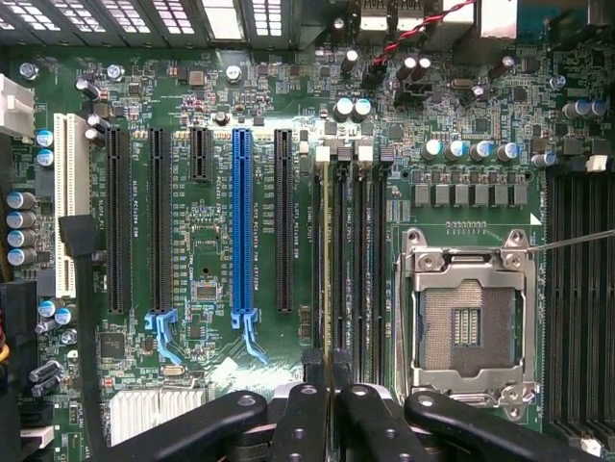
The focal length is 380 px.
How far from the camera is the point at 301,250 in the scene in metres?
0.195

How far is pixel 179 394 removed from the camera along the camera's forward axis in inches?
7.36

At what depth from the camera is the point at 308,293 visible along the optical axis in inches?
7.70

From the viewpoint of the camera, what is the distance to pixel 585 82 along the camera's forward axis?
7.97 inches

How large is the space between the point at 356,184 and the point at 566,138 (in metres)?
0.117

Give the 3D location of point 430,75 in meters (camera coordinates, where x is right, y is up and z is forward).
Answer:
(0.065, 0.084, 0.197)

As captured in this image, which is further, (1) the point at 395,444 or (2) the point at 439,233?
(2) the point at 439,233

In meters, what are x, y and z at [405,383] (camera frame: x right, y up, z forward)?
(0.051, -0.077, 0.197)

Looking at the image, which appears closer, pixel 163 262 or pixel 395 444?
pixel 395 444

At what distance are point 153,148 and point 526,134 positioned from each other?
0.193 m

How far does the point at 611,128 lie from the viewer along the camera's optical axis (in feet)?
0.670

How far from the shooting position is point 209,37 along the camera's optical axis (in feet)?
0.595

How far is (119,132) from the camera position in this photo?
180 millimetres

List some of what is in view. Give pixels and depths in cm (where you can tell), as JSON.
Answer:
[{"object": "green motherboard", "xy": [216, 217], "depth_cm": 19.3}, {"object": "thin green ram stick", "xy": [326, 261]}]

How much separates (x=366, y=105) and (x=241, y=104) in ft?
0.207

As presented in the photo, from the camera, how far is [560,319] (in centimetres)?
20.2

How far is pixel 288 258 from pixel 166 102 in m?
0.100
